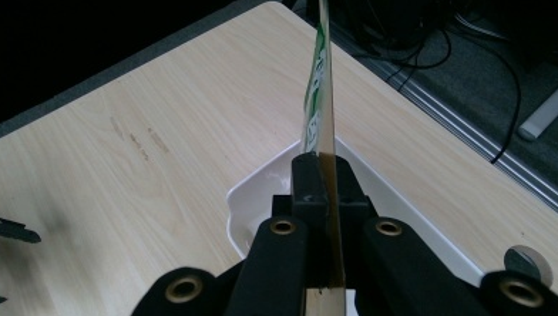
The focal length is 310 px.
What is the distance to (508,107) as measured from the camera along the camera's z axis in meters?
1.261

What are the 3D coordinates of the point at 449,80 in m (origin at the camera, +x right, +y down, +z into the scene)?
(0.754, -0.344, 1.342)

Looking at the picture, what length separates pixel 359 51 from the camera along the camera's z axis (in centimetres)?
144.3

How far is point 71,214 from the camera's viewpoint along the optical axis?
1.231 ft

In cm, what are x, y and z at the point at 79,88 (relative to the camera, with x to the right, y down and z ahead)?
(-71.1, -24.6, 110.7)

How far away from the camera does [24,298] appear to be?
333 mm

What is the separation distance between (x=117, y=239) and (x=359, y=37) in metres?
1.389

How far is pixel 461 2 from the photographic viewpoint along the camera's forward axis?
1.497 meters

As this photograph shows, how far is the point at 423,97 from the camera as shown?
4.285ft

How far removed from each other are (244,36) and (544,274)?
1.697 feet

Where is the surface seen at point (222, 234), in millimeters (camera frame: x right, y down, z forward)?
(-64, 87, 358)

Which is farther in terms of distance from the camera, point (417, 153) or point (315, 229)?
point (417, 153)

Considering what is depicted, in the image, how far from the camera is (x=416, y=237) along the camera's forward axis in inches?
2.60

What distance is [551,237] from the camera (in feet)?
1.134

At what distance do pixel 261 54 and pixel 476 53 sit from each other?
1.366m

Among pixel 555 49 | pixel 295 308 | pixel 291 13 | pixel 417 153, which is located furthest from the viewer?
pixel 555 49

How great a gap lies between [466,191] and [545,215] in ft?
0.300

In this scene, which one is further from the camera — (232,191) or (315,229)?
(232,191)

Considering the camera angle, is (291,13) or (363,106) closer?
(363,106)

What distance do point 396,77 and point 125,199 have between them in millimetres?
1283

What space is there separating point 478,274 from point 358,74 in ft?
1.040

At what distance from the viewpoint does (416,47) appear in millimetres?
1440

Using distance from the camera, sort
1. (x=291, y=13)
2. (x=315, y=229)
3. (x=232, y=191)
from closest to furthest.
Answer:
(x=315, y=229)
(x=232, y=191)
(x=291, y=13)
